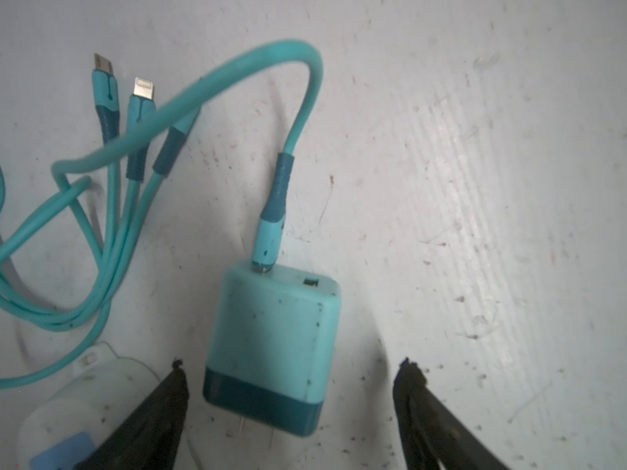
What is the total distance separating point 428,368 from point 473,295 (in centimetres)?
3.1

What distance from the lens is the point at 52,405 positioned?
93mm

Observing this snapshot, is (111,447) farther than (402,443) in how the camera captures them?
No

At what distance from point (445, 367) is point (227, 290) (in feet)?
0.281

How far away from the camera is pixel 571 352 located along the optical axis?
102 mm

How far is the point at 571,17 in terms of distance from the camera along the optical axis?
0.303ft

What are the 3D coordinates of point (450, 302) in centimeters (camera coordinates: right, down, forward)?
(5.0, 2.3, 10.3)

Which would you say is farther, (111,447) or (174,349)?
(174,349)

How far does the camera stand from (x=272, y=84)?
0.101m

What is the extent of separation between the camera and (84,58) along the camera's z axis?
0.107 metres

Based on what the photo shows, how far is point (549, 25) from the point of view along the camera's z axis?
9.3 centimetres

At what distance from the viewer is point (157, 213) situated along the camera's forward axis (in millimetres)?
111

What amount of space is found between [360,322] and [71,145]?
0.149 metres

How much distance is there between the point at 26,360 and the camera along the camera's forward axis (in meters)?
0.124

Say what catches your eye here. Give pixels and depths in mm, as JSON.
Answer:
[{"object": "teal plug", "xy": [270, 349], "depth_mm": 86}]

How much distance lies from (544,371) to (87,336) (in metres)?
0.188

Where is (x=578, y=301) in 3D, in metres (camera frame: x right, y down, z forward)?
(0.090, 0.021, 0.100)

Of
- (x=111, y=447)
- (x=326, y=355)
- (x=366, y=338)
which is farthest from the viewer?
(x=366, y=338)
